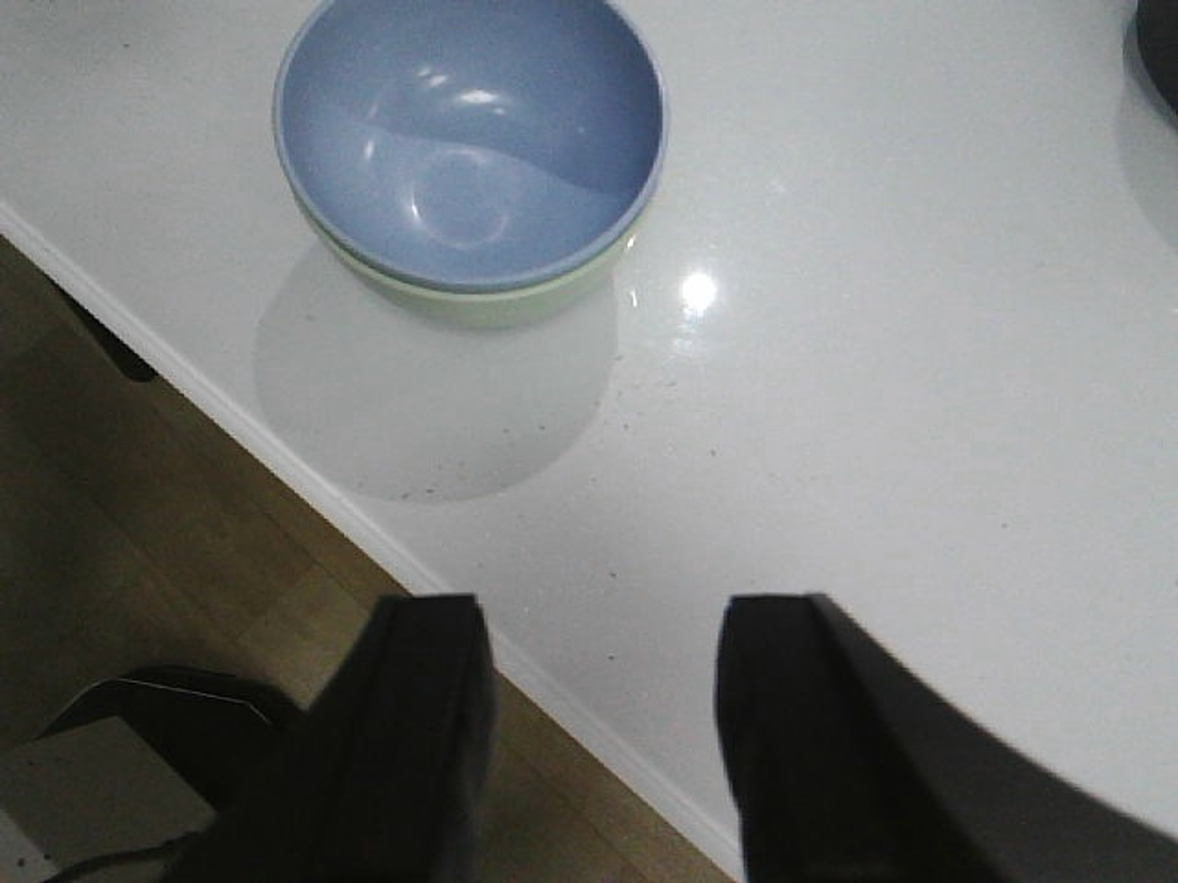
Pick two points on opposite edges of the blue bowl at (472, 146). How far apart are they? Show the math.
True size ≈ 13.2 cm
Opposite edges: (277, 146), (663, 146)
Size in the image = 663 − 277 = 386 px
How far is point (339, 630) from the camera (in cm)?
105.9
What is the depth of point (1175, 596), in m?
0.332
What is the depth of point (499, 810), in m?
0.983
